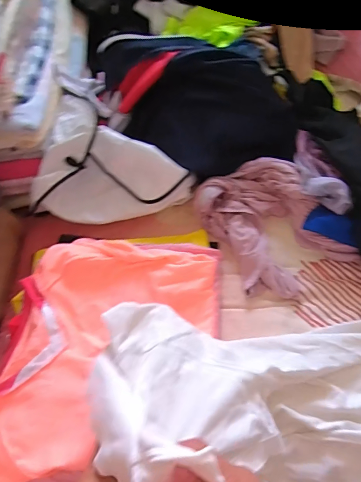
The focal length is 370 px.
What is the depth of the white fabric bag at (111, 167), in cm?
65.8
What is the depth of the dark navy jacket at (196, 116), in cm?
71.4
